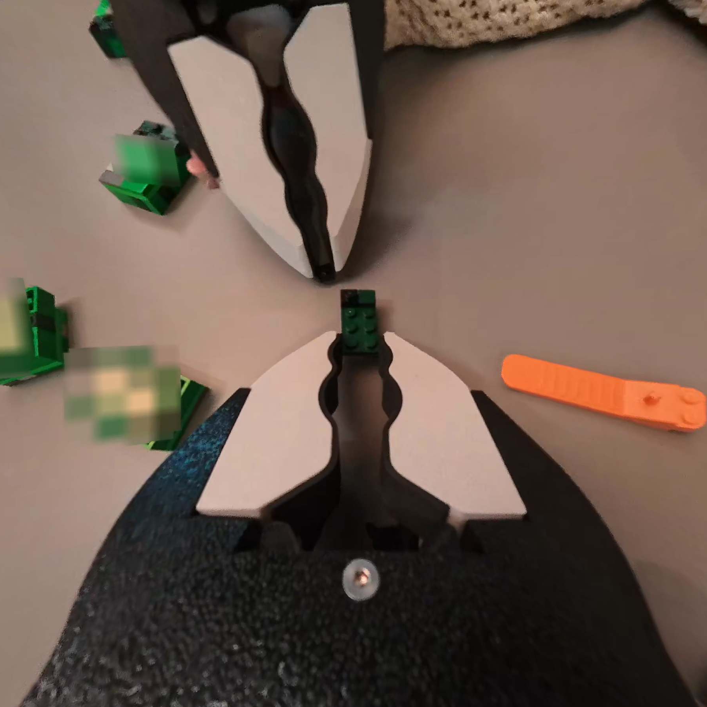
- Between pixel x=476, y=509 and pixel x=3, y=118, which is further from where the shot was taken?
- pixel x=3, y=118
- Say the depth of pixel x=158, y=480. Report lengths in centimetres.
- 6.9 centimetres
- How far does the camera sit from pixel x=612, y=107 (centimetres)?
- 18.4 centimetres
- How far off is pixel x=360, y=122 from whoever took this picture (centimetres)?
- 12.9 centimetres
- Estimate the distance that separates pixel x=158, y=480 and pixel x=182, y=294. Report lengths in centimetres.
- 13.0 centimetres
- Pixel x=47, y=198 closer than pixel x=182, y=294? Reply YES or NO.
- NO
